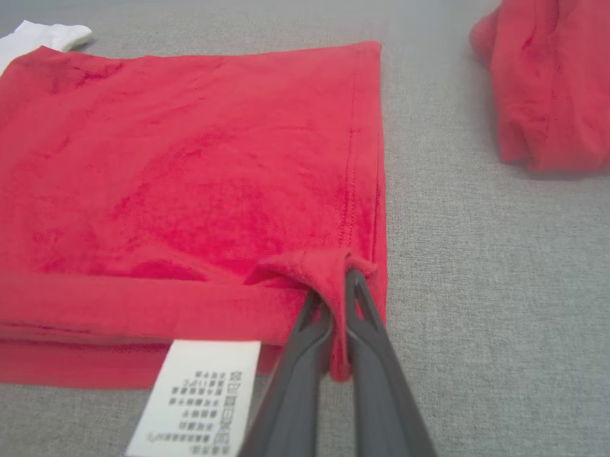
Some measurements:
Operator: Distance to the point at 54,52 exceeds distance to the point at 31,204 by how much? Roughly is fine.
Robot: 0.06 m.
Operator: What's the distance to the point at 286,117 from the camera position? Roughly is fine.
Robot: 0.21 m.
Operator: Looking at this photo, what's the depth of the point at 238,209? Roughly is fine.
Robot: 0.17 m.
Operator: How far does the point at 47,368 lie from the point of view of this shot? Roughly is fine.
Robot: 0.14 m.
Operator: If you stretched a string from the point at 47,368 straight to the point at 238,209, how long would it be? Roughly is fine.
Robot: 0.11 m.
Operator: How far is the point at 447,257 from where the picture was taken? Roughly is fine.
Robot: 0.15 m.
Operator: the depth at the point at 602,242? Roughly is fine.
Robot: 0.15 m.
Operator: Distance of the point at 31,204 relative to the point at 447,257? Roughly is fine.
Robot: 0.24 m.
